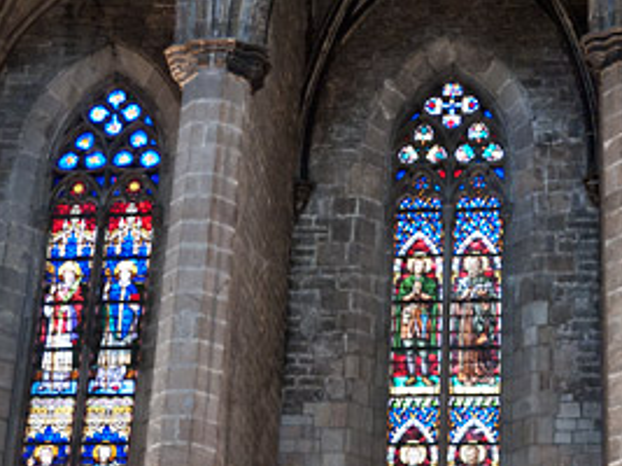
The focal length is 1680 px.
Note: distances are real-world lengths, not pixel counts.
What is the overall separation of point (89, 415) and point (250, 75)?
4281 millimetres

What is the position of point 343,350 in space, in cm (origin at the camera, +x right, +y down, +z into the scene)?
(33, 119, 1692)

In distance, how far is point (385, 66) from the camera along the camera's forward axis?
59.9ft

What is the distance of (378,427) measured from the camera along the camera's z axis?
55.0ft

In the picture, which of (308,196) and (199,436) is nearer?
(199,436)

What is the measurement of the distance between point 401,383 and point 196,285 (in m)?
3.82

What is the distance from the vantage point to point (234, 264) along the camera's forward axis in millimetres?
14225

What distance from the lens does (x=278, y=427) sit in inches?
653

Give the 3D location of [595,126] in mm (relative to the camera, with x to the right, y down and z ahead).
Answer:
(2962, -1109, 17357)

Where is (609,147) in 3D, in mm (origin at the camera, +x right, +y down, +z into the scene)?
(2530, -725, 14118)

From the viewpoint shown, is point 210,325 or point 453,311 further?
point 453,311

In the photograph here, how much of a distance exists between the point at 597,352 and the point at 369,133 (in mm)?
3507

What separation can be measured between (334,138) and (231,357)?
176 inches

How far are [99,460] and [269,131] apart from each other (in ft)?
12.3

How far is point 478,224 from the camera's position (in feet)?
58.0

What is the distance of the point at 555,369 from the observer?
1649 centimetres

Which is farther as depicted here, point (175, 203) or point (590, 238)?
point (590, 238)

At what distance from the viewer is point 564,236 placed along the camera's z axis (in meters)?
17.1

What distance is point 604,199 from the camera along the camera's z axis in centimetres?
1398

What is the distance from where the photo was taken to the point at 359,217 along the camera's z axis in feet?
57.7

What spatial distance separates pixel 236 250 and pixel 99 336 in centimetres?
373
